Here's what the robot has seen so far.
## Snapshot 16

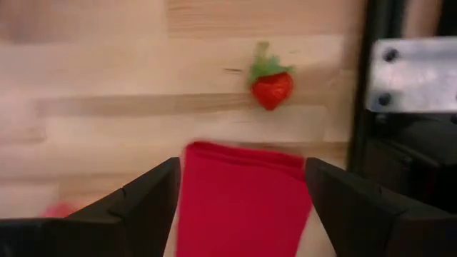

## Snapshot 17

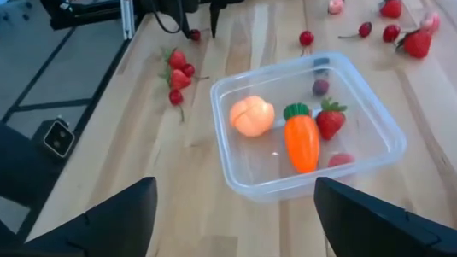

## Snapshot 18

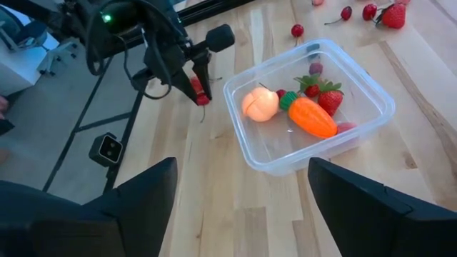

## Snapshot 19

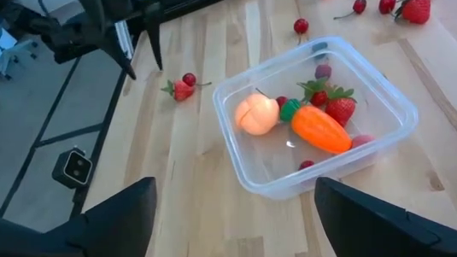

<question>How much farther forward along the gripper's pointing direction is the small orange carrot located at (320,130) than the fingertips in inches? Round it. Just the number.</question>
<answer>7</answer>
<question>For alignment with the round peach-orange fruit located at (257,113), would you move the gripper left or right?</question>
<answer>right</answer>
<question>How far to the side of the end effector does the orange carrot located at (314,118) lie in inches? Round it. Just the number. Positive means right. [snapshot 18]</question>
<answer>4</answer>
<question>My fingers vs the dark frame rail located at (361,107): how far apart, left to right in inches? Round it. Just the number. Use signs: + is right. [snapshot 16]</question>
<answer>4</answer>
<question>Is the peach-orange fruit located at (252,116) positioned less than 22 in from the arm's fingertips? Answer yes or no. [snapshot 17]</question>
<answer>Yes</answer>
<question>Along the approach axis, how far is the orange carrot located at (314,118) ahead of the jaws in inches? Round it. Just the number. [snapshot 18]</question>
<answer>7</answer>
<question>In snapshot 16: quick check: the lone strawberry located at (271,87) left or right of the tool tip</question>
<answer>right</answer>
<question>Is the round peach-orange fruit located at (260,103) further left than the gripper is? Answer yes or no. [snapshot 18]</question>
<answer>No</answer>
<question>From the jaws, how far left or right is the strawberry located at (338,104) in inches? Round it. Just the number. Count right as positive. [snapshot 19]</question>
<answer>5</answer>
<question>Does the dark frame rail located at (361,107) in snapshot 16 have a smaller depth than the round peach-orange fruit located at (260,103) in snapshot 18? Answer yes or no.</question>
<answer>Yes</answer>
